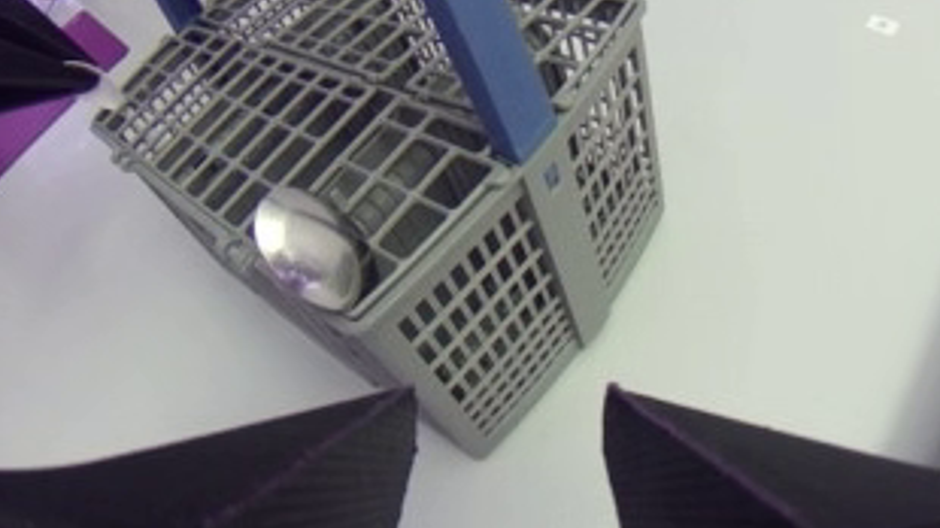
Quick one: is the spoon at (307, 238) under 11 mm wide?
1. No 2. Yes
1
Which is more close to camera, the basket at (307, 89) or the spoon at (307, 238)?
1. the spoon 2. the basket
1
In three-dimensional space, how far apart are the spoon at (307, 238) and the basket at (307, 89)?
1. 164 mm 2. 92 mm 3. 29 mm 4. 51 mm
2
